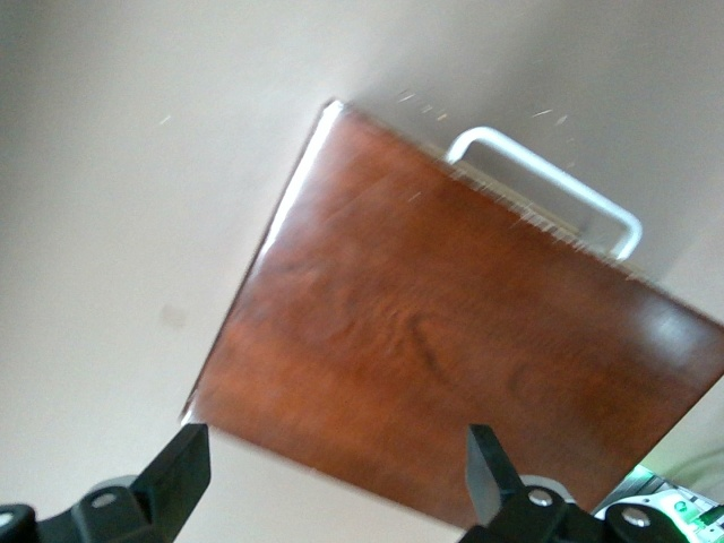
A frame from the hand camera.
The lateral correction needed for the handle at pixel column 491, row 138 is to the right.
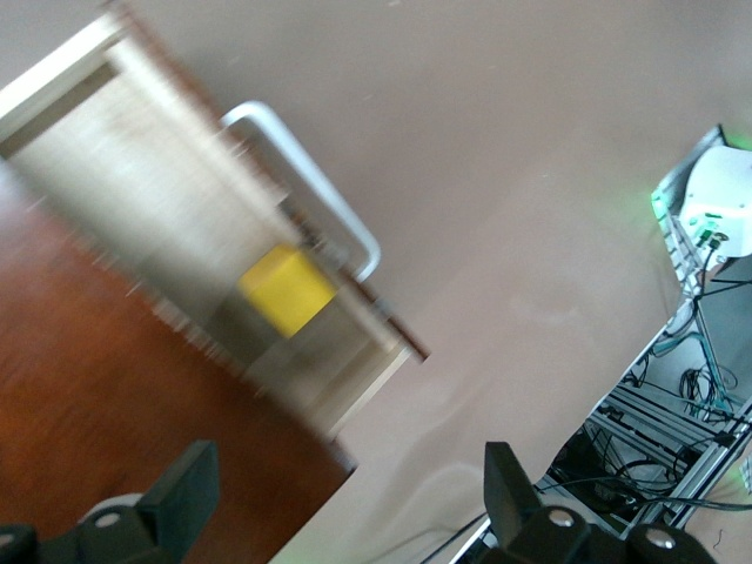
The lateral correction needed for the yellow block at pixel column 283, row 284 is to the left.
